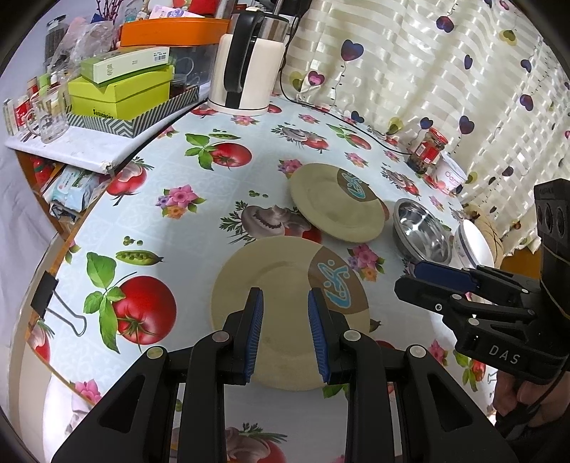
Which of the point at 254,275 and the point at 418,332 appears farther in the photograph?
the point at 418,332

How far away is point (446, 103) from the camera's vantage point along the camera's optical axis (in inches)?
16.34

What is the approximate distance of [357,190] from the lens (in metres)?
0.326

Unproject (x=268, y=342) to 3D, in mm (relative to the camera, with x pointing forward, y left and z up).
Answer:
(176, 13, -89)

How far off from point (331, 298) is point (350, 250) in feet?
0.278

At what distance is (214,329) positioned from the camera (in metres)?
0.164

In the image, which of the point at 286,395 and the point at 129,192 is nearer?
the point at 286,395

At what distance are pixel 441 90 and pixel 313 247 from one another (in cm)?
62.0

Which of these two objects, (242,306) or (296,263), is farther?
(296,263)

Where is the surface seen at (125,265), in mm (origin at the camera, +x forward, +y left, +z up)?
(178, 159, -26)

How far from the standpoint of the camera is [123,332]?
0.144 m

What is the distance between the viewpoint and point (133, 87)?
0.802ft

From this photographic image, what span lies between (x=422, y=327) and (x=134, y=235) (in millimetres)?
367

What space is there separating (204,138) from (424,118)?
0.591 metres

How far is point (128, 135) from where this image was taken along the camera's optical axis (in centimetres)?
28.0

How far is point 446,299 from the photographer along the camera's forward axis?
0.107 metres

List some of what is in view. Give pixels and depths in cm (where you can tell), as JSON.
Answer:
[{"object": "white kettle", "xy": [249, 61], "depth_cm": 30.5}, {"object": "steel bowl", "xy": [424, 232], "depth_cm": 31.4}, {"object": "binder clip", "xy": [53, 303]}]

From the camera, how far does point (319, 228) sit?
25.1 centimetres
